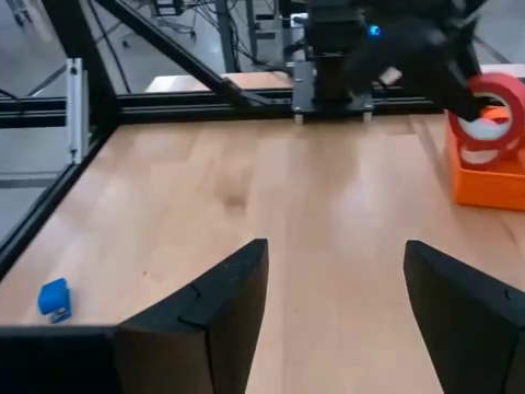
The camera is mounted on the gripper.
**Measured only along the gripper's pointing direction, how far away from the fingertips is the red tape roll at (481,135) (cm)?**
The gripper's remaining advance to be level with the red tape roll at (481,135) is 29.9 cm.

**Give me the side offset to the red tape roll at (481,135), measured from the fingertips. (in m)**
With respect to the gripper tips, the lateral displacement of the red tape roll at (481,135) is 0.186 m to the right.

